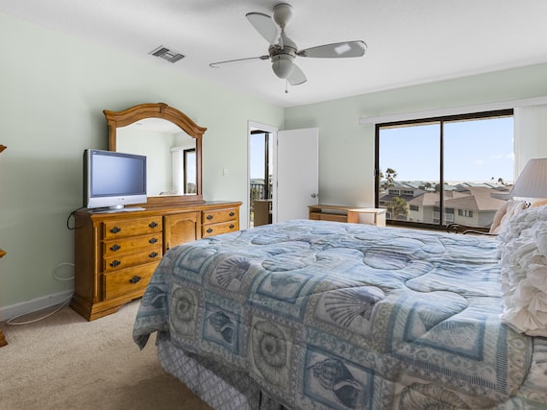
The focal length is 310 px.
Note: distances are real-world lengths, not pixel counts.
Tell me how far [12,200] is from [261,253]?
2.33 metres

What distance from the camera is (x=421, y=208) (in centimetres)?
455

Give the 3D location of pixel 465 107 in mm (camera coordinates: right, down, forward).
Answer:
(2450, -1249, 3904)

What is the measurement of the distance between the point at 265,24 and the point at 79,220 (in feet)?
7.55

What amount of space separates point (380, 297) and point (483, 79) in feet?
13.3

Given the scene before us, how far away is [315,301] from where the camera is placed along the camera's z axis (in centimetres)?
111

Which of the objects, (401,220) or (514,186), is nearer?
(514,186)

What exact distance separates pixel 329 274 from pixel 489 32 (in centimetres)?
298

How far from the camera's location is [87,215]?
2.64m

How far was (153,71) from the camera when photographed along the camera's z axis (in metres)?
3.56

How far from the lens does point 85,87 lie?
2997mm

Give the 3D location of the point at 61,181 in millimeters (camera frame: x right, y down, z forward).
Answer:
(-1942, -211, 2858)

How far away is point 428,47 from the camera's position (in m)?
3.11

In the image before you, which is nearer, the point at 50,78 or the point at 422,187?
the point at 50,78

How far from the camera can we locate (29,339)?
2.25 meters

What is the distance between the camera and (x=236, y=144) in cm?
466

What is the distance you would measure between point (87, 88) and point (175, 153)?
1065 millimetres

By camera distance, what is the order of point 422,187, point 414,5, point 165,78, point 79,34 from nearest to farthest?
1. point 414,5
2. point 79,34
3. point 165,78
4. point 422,187

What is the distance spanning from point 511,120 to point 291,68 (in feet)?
10.1

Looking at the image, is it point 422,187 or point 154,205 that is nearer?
point 154,205

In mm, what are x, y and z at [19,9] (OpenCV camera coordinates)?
(-1997, -1544, 2465)

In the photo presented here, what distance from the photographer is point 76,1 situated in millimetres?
2352

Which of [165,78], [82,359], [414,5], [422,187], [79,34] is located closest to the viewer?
[82,359]
